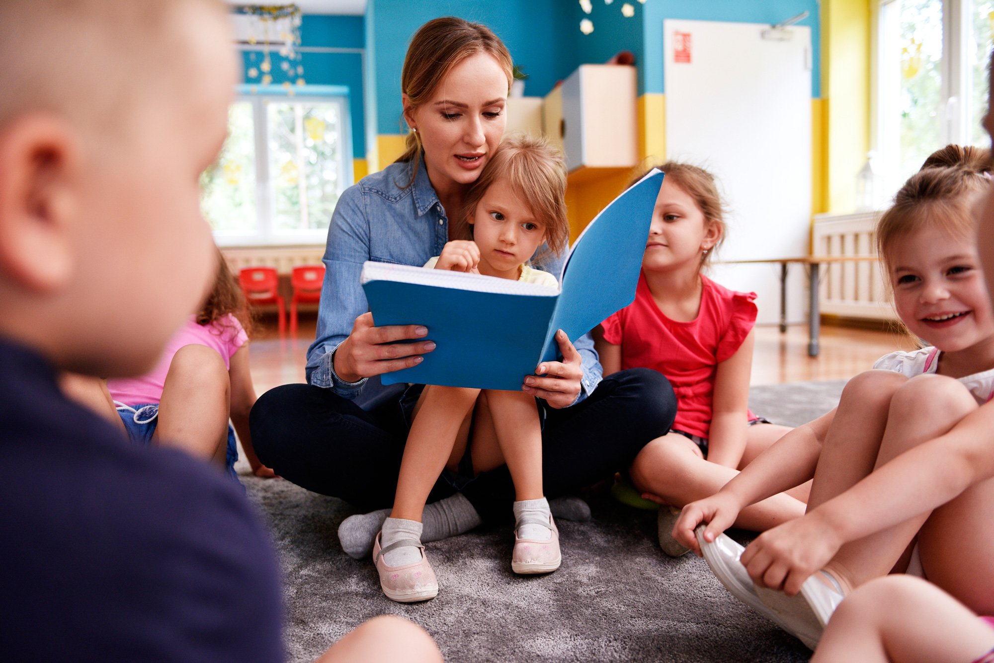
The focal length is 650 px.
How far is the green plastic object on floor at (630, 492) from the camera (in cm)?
117.5
